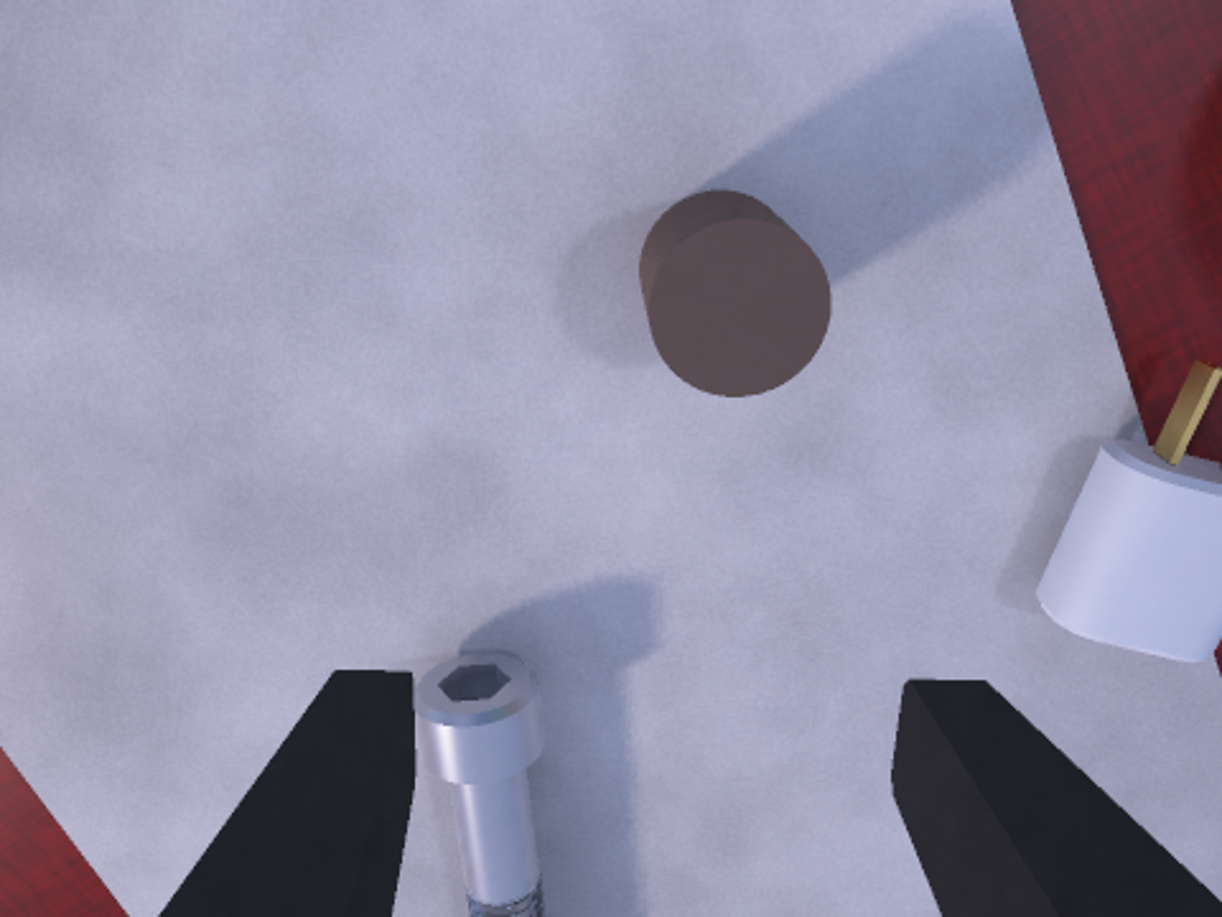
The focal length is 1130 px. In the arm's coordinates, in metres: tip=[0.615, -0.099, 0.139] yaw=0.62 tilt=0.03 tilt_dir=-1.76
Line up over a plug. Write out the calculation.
Plug: at (1169, 533)
Where the gripper would land: (619, 383)
Gap right in the image ≈ 0.094 m
Gap up in the image ≈ -0.019 m
Image right, in the arm's axes = (cos(yaw), sin(yaw)) = (cos(0.62), sin(0.62)) = (0.814, 0.581)
Image up, in the arm's axes = (-sin(yaw), cos(yaw)) = (-0.581, 0.814)
Move = gap right × image right + gap up × image up = 0.094 × (0.814, 0.581) + (-0.019) × (-0.581, 0.814) = (0.088, 0.039) m
Target = tip + move = (0.615, -0.099) + (0.088, 0.039) = (0.703, -0.060) m
Length of the move = √(0.088² + 0.039²) = 0.096 m
Lined up before moving (within 0.02 m)? 0.096 ≥ 0.02, so no
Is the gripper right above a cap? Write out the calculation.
Cap: at (731, 294)
Where the gripper would land: (619, 383)
Gap right in the image ≈ 0.015 m
Gap up in the image ≈ 0.024 m
Image right, in the arm's axes = (cos(yaw), sin(yaw)) = (cos(0.62), sin(0.62)) = (0.814, 0.581)
Image up, in the arm's axes = (-sin(yaw), cos(yaw)) = (-0.581, 0.814)
Move = gap right × image right + gap up × image up = 0.015 × (0.814, 0.581) + 0.024 × (-0.581, 0.814) = (-0.002, 0.028) m
Target = tip + move = (0.615, -0.099) + (-0.002, 0.028) = (0.613, -0.071) m
Length of the move = √((-0.002)² + 0.028²) = 0.028 m
Lined up (within 0.02 m)? 0.028 ≥ 0.02, so no
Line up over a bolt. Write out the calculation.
Bolt: at (487, 773)
Where the gripper would land: (619, 383)
Gap right in the image ≈ -0.023 m
Gap up in the image ≈ -0.068 m
Image right, in the arm's axes = (cos(yaw), sin(yaw)) = (cos(0.62), sin(0.62)) = (0.814, 0.581)
Image up, in the arm's axes = (-sin(yaw), cos(yaw)) = (-0.581, 0.814)
Move = gap right × image right + gap up × image up = -0.023 × (0.814, 0.581) + (-0.068) × (-0.581, 0.814) = (0.021, -0.069) m
Target = tip + move = (0.615, -0.099) + (0.021, -0.069) = (0.636, -0.168) m
Length of the move = √(0.021² + (-0.069)²) = 0.072 m
Lined up before moving (within 0.02 m)? 0.072 ≥ 0.02, so no
